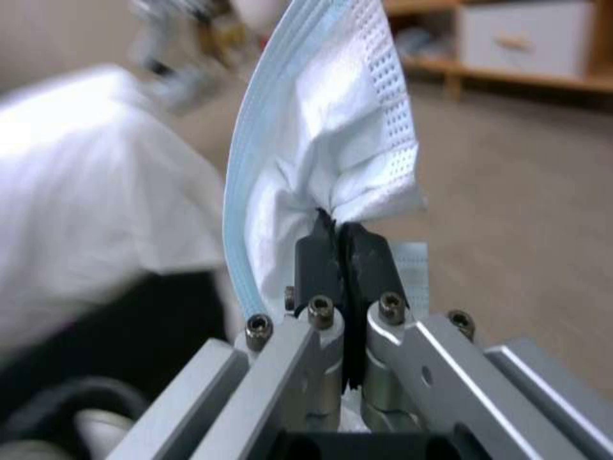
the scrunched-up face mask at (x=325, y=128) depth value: 13 centimetres.
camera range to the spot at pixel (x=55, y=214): 46 centimetres.
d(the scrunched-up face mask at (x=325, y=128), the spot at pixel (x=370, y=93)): 2 centimetres.
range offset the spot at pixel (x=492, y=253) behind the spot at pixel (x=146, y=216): 42 centimetres.
